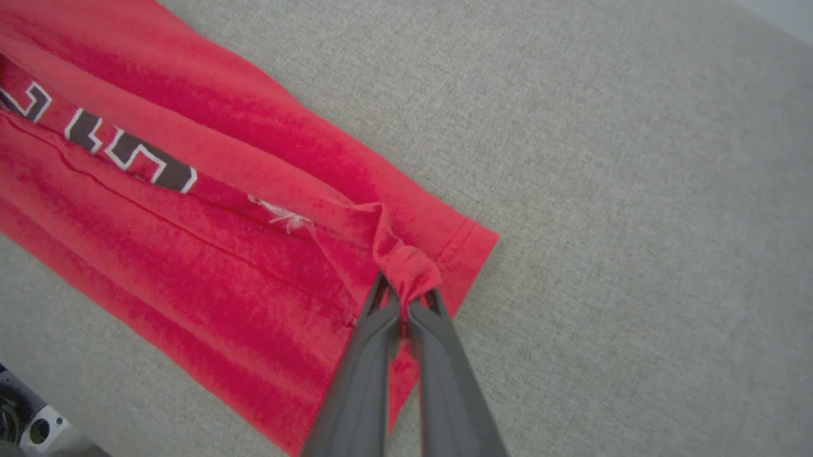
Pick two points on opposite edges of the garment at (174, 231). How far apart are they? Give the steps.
Physical size: about 14.3 cm
Endpoints: (116, 316), (278, 84)
Apparent size = sqrt((278 - 116)^2 + (316 - 84)^2) = 283 px
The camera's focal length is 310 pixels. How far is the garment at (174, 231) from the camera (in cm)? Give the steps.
Distance from the camera = focal length * physical size / apparent size = 310 * 14.3 / 283 = 15.7 cm
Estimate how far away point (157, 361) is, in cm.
15.2
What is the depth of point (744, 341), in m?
0.152
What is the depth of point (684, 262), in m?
0.158
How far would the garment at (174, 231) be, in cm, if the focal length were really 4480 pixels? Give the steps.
Distance from the camera = focal length * physical size / apparent size = 4480 * 14.3 / 283 = 226.4 cm
